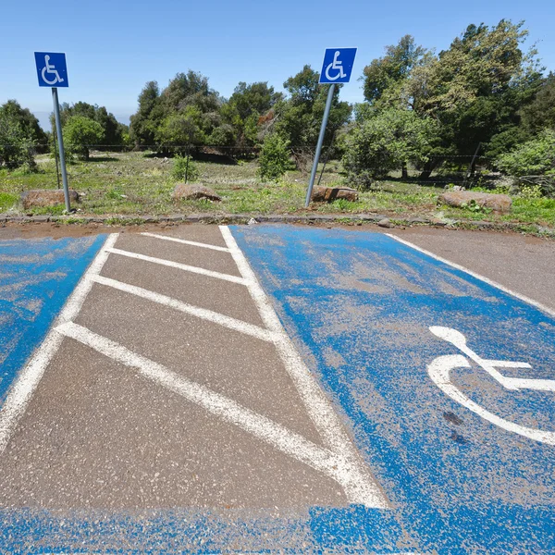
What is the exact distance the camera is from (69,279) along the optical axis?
12.8ft

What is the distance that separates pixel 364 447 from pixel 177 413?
130cm

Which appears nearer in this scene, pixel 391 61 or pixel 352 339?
pixel 352 339

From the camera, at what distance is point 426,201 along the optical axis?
925cm

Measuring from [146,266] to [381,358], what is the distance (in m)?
3.25

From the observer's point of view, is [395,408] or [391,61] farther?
[391,61]

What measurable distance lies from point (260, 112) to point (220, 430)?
5585cm

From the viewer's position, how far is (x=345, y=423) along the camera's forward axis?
2.23 meters

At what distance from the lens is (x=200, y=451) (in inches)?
77.0

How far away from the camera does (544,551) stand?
1.57 metres

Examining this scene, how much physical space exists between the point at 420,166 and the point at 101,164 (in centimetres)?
2988

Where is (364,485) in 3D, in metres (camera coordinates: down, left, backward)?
(1.22, -0.51, -1.84)

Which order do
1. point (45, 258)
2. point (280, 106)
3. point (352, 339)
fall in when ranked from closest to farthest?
point (352, 339) < point (45, 258) < point (280, 106)

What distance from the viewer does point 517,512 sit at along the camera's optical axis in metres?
1.73

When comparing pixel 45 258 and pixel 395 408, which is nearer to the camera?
pixel 395 408

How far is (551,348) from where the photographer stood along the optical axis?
10.2 feet

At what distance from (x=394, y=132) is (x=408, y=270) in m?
13.8

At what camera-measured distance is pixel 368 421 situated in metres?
2.25

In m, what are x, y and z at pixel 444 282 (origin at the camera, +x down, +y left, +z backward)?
(0.07, -2.36, -4.44)

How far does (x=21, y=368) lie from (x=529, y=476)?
3.66 m

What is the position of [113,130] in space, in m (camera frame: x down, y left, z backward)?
(-22.88, 25.63, -48.94)

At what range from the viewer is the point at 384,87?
30062 mm

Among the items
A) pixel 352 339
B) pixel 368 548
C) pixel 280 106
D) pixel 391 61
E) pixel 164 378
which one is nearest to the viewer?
pixel 368 548
